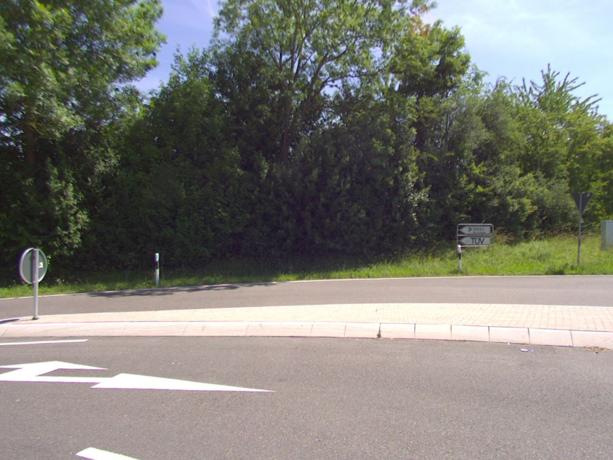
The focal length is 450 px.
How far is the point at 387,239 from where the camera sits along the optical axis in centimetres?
1901

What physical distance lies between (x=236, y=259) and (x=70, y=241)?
587cm

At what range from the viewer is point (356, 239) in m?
18.6

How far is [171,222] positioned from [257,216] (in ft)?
10.6

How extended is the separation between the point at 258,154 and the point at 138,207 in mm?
5032

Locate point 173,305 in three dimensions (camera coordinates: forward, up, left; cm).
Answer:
(1065, -170, 307)

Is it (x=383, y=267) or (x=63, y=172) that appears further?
(x=383, y=267)

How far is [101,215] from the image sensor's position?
16585mm

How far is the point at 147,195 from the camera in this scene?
658 inches

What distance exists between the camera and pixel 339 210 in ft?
59.5

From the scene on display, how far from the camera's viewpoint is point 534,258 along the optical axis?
18430 mm

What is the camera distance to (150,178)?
57.2 feet

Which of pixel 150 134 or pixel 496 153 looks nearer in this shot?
pixel 150 134

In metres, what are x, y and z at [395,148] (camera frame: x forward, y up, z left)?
(19.02, 3.35, -3.79)

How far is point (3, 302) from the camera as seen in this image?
39.3 feet

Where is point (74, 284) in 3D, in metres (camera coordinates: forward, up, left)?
(16.22, -1.85, 8.10)

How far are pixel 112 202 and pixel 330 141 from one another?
839 cm

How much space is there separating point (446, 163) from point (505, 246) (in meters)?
4.48

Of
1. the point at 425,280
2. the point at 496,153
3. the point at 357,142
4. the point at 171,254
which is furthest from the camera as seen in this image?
the point at 496,153

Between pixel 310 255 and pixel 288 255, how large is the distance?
0.96m

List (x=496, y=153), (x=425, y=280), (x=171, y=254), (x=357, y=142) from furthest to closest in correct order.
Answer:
1. (x=496, y=153)
2. (x=357, y=142)
3. (x=171, y=254)
4. (x=425, y=280)

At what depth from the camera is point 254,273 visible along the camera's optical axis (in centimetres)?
1752
